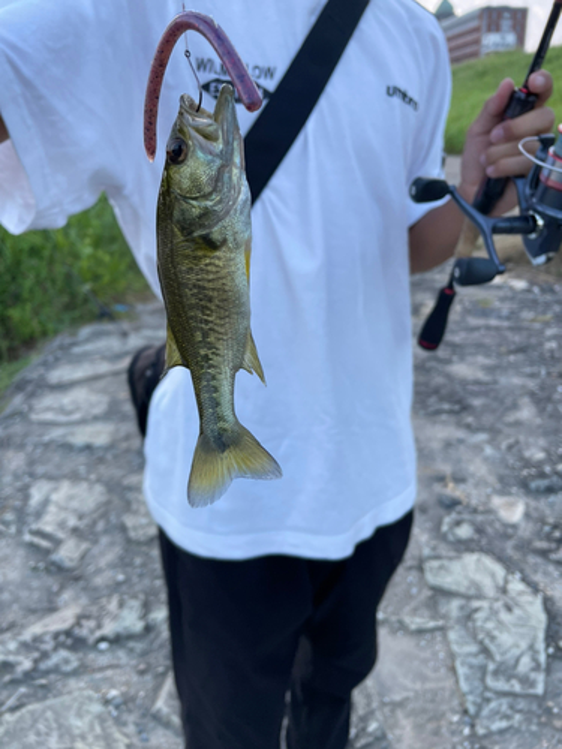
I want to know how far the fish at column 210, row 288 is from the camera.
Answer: I'd estimate 53.2 centimetres.
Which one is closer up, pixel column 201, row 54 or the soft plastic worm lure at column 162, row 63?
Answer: The soft plastic worm lure at column 162, row 63 is closest.
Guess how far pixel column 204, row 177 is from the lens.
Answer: Roughly 52.1 centimetres from the viewpoint.
